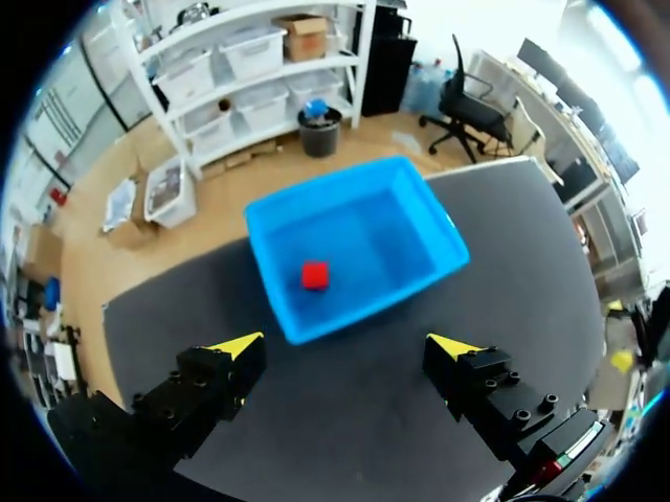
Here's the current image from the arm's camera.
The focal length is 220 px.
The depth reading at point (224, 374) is 6.5cm.
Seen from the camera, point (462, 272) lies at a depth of 31.0cm.
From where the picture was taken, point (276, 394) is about 23.8cm away.
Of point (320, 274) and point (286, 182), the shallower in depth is point (320, 274).
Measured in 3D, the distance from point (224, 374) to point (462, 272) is 33.5cm.
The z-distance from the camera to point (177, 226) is 105.9cm.
